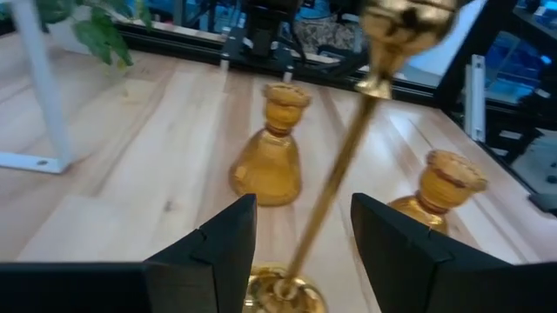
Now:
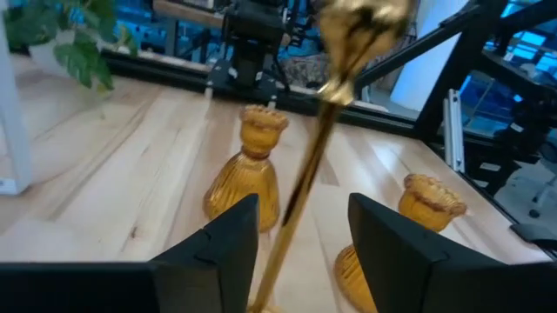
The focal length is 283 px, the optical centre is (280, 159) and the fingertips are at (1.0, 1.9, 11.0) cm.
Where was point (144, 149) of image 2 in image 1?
[168, 124]
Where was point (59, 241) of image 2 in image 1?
[104, 216]
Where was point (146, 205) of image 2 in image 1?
[176, 180]
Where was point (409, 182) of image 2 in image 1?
[432, 158]
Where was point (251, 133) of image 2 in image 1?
[276, 111]
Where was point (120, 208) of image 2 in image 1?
[153, 183]
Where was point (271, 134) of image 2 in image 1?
[296, 111]
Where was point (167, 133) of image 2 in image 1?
[188, 108]
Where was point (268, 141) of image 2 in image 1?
[292, 118]
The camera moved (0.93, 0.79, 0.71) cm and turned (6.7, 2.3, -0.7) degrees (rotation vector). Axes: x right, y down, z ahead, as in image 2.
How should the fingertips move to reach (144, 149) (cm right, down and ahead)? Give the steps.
In image 1: (168, 124)
Lens distortion: small
With the camera's turn undone = (168, 124) rotated by (-6.7, -2.3, 0.7) degrees = (156, 156)
Disparity in x = 156 - 144 = 12 px
Pixels from centre = 156 - 280 = -124 px
Depth = (focal length · move right - pixels from centre · move ahead) / disparity = (283 · 0.93 - (-124) · 0.71) / 12 = (263.19 - (-88.04)) / 12 = 351.23 / 12 = 29.3 cm
Right of the camera ≈ -14.2 cm
Down from the camera ≈ -1.1 cm
Offset = (right, down, depth) - fingertips = (-14.2, -1.1, 29.3) - (1.0, 1.9, 11.0) = (-15.2, -3.0, 18.3) cm
Between the fingers? no
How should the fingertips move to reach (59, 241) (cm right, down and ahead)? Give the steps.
In image 1: (104, 216)
Lens distortion: small
With the camera's turn undone = (104, 216) rotated by (-6.7, -2.3, 0.7) degrees = (81, 251)
Disparity in x = 81 - 59 = 22 px
Pixels from centre = 81 - 280 = -199 px
Depth = (focal length · move right - pixels from centre · move ahead) / disparity = (283 · 0.93 - (-199) · 0.71) / 22 = (263.19 - (-141.29)) / 22 = 404.48 / 22 = 18.4 cm
Right of the camera ≈ -14.6 cm
Down from the camera ≈ 5.4 cm
Offset = (right, down, depth) - fingertips = (-14.6, 5.4, 18.4) - (1.0, 1.9, 11.0) = (-15.6, 3.5, 7.4) cm
Between the fingers? no
